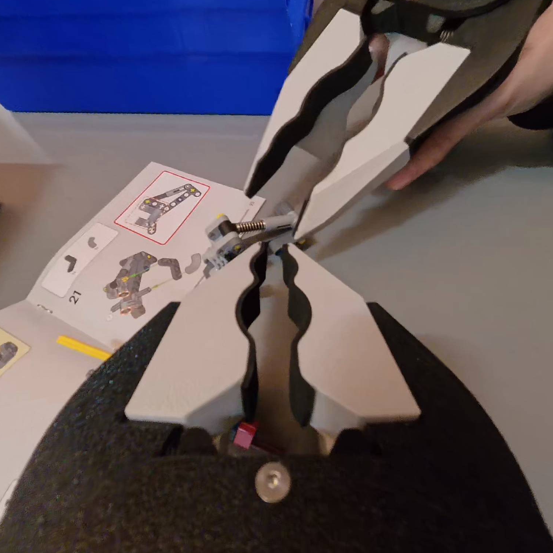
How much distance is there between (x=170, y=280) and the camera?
0.18 m

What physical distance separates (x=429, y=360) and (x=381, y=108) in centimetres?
11.1

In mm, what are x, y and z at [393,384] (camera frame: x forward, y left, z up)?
(71, -28, -26)

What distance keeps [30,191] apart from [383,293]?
0.28 meters

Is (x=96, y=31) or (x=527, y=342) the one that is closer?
(x=527, y=342)

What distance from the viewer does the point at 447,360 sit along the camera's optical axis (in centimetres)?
15.6

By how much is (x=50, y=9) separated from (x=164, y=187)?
0.433 ft

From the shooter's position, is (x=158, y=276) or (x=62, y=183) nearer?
(x=158, y=276)

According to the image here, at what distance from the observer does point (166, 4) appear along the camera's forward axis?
7.49 inches

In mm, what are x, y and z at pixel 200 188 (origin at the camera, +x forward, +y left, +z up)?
(225, 57, 66)

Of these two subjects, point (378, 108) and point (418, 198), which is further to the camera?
point (418, 198)

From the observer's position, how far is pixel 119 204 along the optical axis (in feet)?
0.72

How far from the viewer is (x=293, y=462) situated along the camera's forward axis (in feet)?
0.17

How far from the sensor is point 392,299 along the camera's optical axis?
0.572 feet

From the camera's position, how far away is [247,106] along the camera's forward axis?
0.832ft

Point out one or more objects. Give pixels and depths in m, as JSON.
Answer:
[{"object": "assembly", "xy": [247, 228], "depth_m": 0.165}]

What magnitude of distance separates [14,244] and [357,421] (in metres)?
0.26

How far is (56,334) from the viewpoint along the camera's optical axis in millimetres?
171
